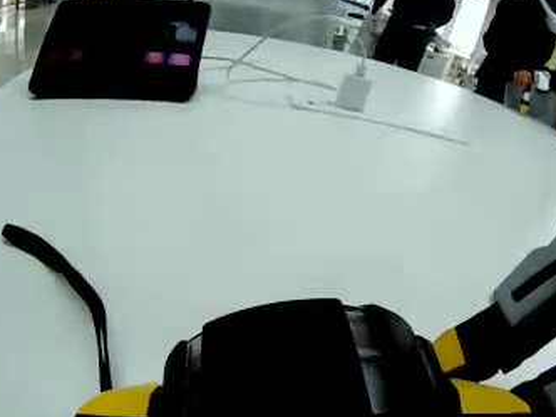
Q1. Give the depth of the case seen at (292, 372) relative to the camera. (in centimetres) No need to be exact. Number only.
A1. 8

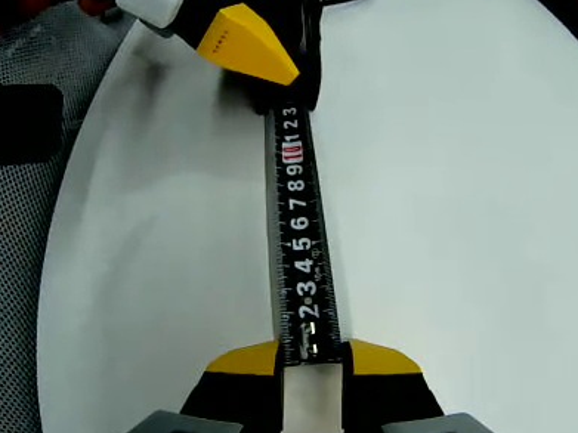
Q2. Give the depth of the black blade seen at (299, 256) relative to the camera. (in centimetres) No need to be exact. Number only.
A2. 13

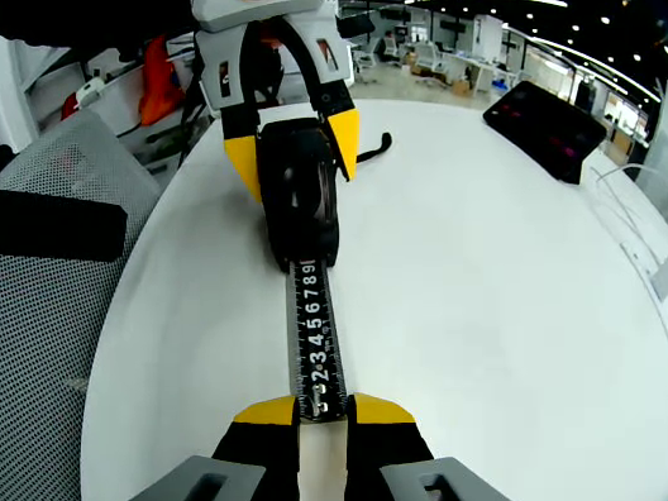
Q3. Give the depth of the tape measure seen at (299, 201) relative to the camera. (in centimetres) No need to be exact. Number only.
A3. 15

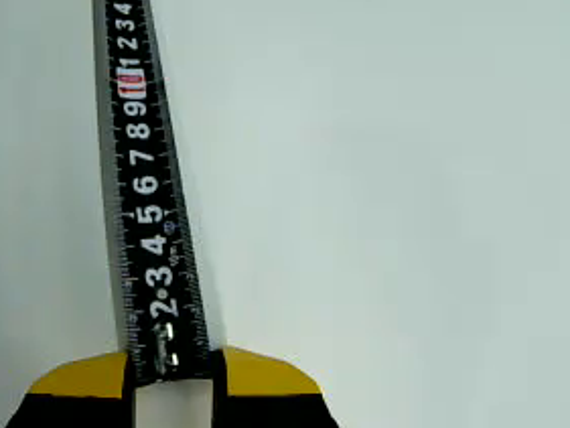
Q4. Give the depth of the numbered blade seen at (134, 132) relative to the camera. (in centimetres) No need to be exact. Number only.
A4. 14

